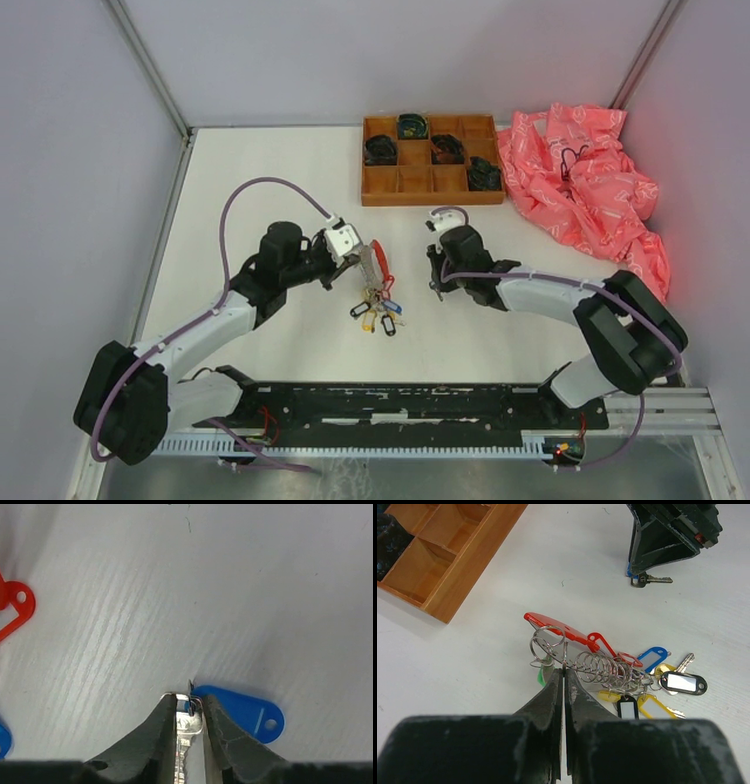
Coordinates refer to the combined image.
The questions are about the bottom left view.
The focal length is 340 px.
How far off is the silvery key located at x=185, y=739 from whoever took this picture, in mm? ~169 millimeters
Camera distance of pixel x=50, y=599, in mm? ~173 millimeters
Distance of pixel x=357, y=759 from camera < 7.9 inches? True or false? True
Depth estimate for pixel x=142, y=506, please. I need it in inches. ~6 inches
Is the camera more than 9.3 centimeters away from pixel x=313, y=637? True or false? True
